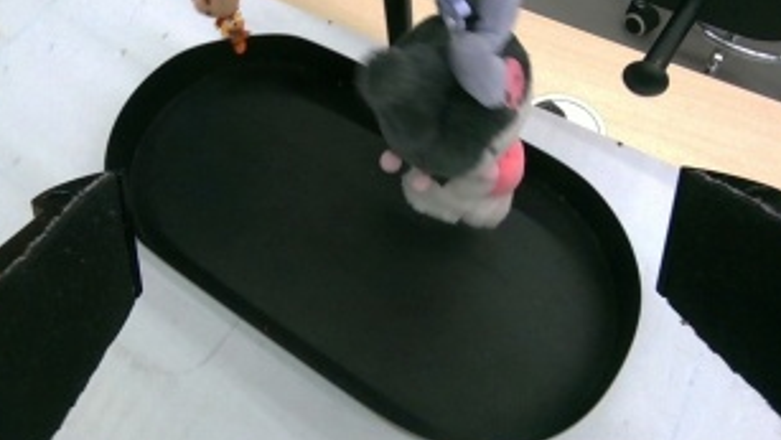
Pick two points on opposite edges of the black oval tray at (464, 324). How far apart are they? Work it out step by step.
Actual size ≈ 29.9 cm
Opposite edges: (138, 89), (613, 374)
Size in the image = sqrt((613 - 138)^2 + (374 - 89)^2) = 554 px
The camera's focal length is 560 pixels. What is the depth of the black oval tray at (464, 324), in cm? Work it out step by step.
Depth = focal length * actual size / size in the image = 560 * 29.9 / 554 = 30.2 cm
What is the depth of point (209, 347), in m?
0.29
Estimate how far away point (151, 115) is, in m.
0.35
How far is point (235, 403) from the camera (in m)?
0.27
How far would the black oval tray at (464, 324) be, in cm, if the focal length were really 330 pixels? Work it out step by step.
Depth = focal length * actual size / size in the image = 330 * 29.9 / 554 = 17.8 cm
